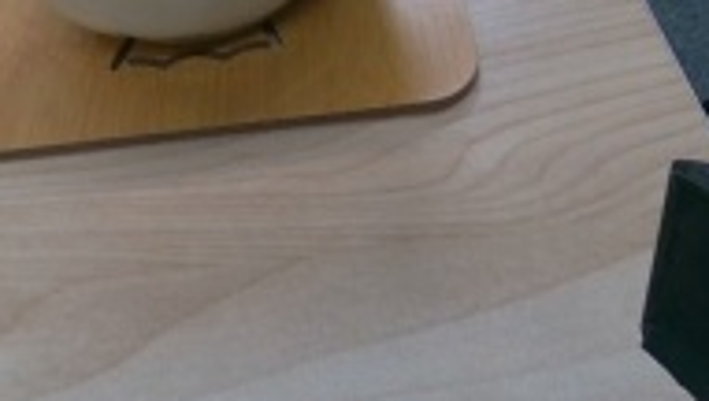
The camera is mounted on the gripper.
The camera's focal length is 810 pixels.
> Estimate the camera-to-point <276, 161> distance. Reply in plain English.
Close to 0.189 metres.
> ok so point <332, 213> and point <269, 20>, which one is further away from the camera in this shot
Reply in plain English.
Point <269, 20>, it's more distant.
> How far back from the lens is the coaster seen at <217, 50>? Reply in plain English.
I'd estimate 0.209 metres.
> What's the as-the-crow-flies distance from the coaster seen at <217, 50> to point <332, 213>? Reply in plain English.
0.060 metres or so.
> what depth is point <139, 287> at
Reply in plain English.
Roughly 0.172 metres.
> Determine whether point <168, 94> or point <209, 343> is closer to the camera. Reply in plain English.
Should be point <209, 343>.
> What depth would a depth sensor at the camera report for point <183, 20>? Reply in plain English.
Around 0.186 metres.
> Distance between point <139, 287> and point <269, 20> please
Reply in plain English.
Somewhere around 0.083 metres.
